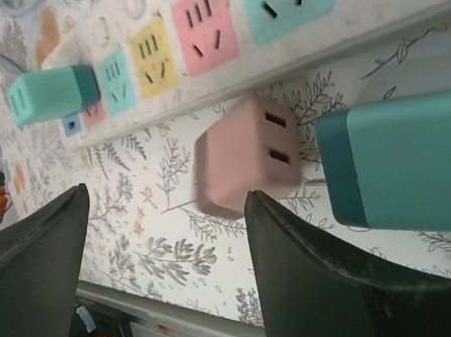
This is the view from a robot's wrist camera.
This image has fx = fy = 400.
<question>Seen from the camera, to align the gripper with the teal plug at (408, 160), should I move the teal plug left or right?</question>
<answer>Left.</answer>
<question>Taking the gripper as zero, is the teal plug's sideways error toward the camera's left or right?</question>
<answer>Right.</answer>
